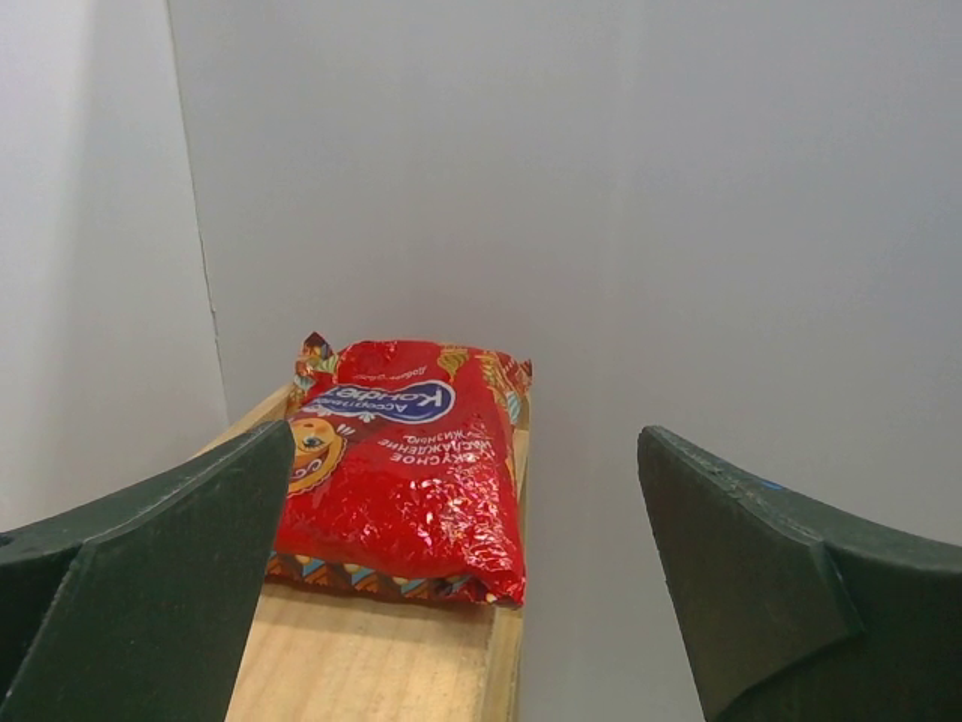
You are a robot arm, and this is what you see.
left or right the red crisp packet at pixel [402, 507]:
Left
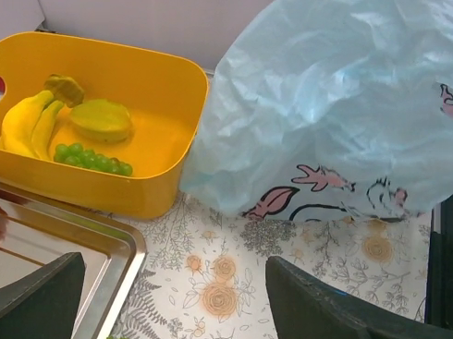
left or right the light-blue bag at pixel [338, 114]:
Right
